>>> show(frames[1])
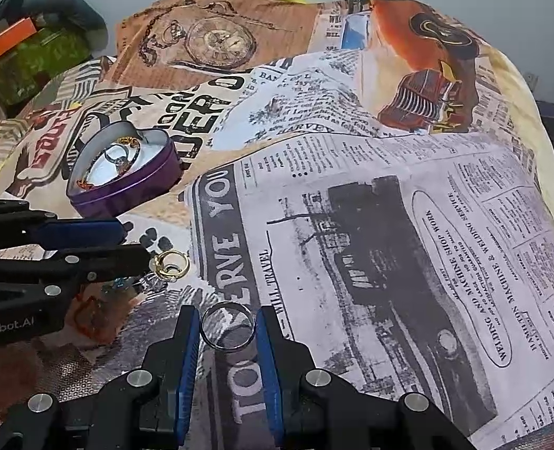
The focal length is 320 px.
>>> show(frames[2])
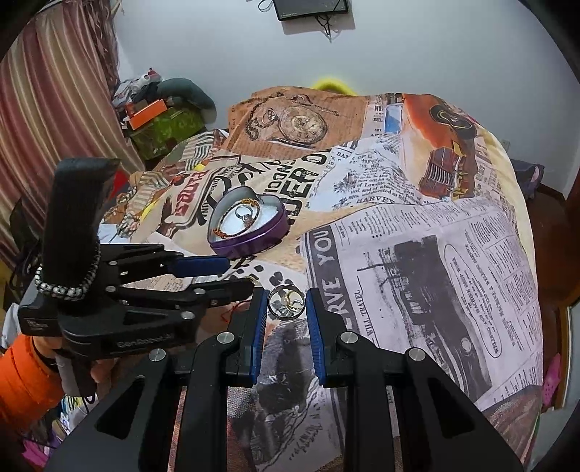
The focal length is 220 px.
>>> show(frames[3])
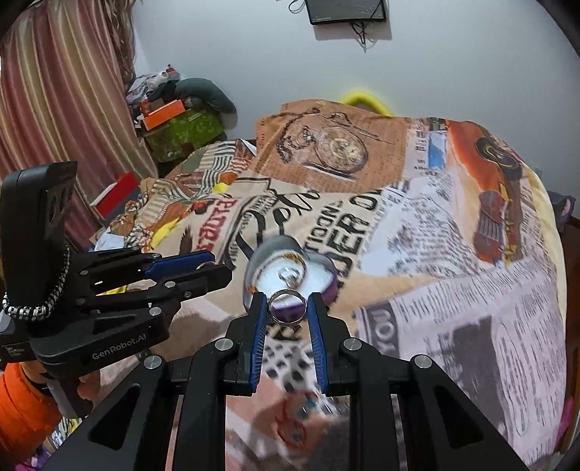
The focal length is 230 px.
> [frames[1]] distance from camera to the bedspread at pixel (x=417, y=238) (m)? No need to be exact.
0.20 meters.
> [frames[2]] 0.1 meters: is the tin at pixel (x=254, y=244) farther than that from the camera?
Yes.
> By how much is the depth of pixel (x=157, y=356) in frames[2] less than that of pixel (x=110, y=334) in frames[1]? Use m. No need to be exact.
0.08 meters.
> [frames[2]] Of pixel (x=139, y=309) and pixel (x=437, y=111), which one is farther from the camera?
Pixel (x=437, y=111).
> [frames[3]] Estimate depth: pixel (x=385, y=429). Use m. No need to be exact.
0.04 meters.
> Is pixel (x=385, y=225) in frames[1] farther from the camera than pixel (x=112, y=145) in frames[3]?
No.
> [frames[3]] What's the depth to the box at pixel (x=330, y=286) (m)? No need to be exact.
0.22 meters.
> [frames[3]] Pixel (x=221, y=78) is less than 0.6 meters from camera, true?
No.
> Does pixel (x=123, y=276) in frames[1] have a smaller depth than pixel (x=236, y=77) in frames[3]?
Yes.
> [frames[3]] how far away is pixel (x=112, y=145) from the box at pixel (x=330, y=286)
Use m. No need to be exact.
1.84 meters.
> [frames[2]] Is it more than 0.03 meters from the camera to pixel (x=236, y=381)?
Yes.
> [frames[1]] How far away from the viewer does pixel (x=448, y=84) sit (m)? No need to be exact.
0.41 meters.
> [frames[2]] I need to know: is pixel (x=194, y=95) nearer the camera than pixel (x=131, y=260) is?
No.
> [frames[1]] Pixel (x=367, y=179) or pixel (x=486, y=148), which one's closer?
Pixel (x=367, y=179).
